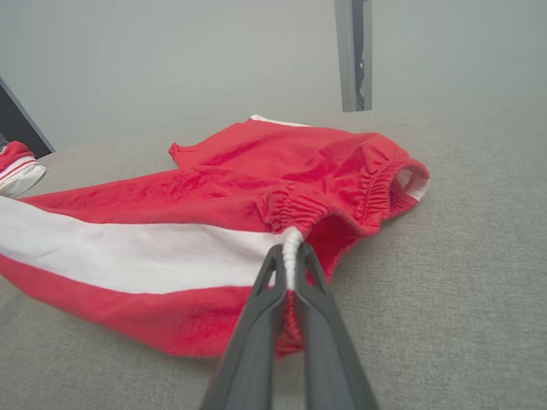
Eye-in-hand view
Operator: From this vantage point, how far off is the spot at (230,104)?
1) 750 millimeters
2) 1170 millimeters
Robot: 1)
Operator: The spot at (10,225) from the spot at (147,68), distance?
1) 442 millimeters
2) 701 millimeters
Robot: 2)
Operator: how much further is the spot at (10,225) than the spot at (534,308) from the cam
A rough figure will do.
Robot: 22 millimeters
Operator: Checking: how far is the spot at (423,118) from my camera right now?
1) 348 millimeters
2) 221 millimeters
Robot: 1)
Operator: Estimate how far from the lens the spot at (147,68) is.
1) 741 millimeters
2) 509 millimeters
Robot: 1)
